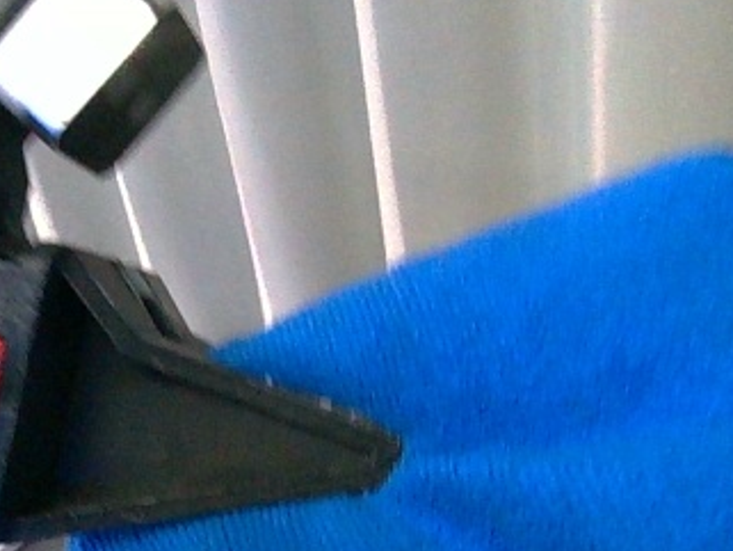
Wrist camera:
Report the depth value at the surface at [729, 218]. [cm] 19.4 centimeters
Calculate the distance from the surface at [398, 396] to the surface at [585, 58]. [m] 0.454 meters
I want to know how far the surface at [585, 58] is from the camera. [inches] 23.1 inches
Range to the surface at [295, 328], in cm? 19.1 centimeters
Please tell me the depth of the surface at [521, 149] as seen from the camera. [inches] 25.1 inches
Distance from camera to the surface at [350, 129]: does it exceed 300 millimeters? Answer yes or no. yes
